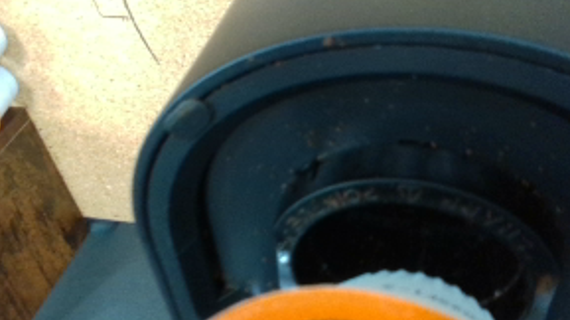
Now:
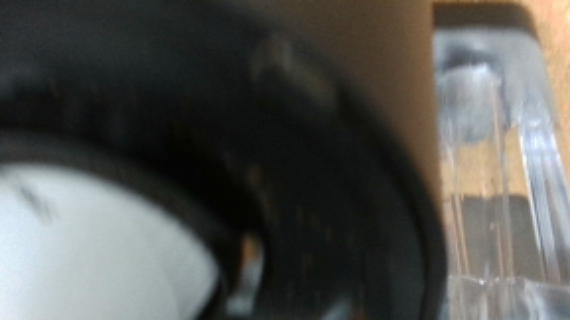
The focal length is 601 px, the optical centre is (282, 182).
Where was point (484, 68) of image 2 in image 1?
out of view
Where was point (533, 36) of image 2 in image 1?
out of view
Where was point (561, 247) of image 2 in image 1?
out of view
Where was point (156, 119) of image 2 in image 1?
[511, 170]
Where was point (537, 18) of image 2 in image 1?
out of view
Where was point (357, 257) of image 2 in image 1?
out of view
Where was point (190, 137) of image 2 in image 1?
[535, 186]
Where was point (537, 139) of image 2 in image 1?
out of view
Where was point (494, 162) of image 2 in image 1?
out of view
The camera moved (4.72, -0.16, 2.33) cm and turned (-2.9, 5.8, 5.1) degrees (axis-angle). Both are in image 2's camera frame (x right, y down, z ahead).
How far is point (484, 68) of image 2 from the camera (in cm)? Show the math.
Match in image 1: out of view, so can't triangulate
Depth by eye ≈ 33.6 cm
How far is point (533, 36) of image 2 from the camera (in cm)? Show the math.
Match in image 1: out of view, so can't triangulate
Depth by eye ≈ 33.7 cm
